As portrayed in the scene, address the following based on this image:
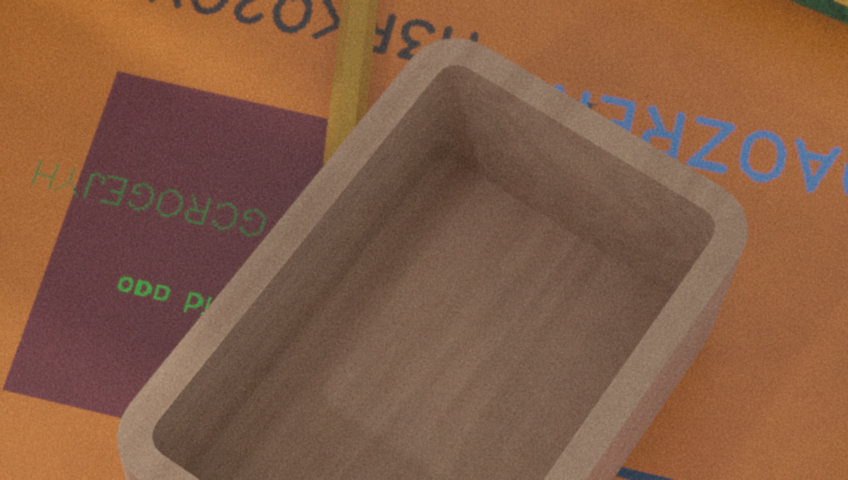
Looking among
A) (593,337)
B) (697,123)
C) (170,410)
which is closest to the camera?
(170,410)

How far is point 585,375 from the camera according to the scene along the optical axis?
0.453m

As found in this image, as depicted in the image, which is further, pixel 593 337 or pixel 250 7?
pixel 250 7

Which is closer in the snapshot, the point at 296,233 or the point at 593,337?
the point at 296,233

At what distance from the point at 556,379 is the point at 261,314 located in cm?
7.2

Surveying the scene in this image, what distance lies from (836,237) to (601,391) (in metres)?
0.070

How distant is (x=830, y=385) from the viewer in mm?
458

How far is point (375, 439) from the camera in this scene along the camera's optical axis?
17.50 inches

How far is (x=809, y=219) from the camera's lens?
477 mm

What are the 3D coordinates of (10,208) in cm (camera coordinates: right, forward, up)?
(-9.5, 47.0, 0.7)

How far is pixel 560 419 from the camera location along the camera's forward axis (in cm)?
44.8

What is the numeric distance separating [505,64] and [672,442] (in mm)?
91

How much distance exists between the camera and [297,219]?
16.57 inches

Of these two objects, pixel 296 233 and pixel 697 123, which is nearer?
pixel 296 233

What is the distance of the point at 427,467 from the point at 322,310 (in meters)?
0.044

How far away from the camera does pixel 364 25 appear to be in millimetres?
486

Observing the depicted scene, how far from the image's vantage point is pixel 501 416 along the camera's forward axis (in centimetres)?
44.8

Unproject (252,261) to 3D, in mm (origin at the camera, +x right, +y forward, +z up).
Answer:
(-35, 416, -4)

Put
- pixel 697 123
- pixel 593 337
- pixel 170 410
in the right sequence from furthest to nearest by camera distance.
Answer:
pixel 697 123
pixel 593 337
pixel 170 410

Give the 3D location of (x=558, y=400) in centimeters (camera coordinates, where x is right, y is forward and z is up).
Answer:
(3.0, 45.0, -3.5)

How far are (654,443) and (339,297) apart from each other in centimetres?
7.7

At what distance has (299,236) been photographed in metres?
0.419

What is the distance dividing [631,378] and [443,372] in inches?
2.28
